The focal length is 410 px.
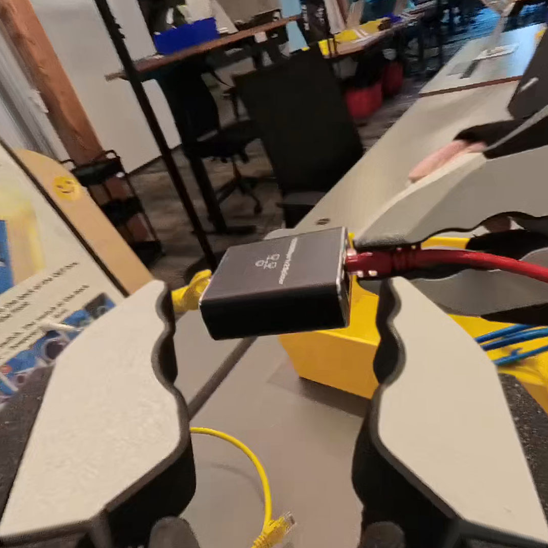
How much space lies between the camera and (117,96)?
526.1cm

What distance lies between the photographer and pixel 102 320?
0.341 feet

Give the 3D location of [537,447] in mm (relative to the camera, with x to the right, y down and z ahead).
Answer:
(47, 31, 69)

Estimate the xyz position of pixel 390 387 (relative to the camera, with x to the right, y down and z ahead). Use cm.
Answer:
(2.4, 2.4, 8.2)

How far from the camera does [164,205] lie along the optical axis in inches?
157.52

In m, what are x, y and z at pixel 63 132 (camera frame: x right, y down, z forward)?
(-1.388, -0.909, 2.834)

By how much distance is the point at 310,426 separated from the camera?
446 mm

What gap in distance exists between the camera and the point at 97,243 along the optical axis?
41.7 centimetres

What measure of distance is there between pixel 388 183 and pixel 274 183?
2605 millimetres

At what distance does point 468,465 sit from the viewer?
6.6 centimetres

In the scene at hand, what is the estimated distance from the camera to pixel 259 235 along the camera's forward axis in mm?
2753

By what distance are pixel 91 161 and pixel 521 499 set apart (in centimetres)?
292.1

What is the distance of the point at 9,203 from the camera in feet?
1.213

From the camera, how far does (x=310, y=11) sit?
12.953 feet
